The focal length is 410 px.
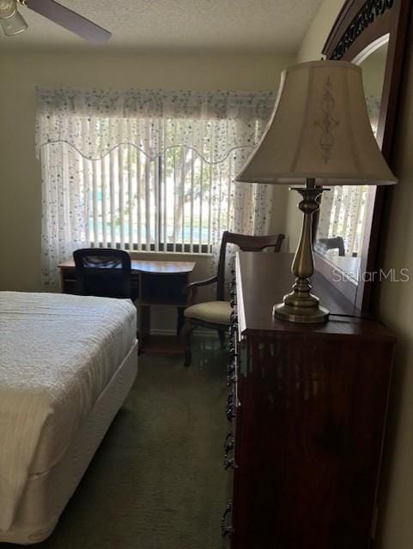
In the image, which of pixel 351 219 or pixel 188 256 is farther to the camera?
pixel 188 256

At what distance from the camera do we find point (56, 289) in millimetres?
3912

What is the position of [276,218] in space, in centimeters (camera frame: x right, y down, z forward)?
(64, -51, 376)

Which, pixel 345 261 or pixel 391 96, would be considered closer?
pixel 391 96

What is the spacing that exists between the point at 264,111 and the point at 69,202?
1.91m

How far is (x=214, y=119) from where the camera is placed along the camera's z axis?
3562mm

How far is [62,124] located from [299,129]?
3.21 metres

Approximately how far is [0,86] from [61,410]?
340 centimetres

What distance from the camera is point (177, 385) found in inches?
117

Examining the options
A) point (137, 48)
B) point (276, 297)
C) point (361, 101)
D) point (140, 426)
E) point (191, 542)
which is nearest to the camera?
point (361, 101)

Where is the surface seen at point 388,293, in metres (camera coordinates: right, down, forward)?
(0.50, 0.05, 1.13)

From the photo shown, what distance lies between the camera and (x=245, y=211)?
3686 millimetres

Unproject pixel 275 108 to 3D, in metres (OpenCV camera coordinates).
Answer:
(0.18, -0.43, 1.06)

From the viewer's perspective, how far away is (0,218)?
12.9 ft

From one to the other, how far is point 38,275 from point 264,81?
2.73 meters

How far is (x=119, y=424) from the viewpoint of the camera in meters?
2.48

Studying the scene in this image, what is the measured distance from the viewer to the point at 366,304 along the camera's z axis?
122 cm

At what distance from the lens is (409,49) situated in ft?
3.49

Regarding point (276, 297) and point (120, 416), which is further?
point (120, 416)

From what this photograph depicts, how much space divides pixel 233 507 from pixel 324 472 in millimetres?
277

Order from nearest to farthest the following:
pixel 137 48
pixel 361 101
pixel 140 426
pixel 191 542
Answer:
pixel 361 101 < pixel 191 542 < pixel 140 426 < pixel 137 48

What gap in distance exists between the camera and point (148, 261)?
12.6 ft

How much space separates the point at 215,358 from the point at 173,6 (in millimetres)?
2579
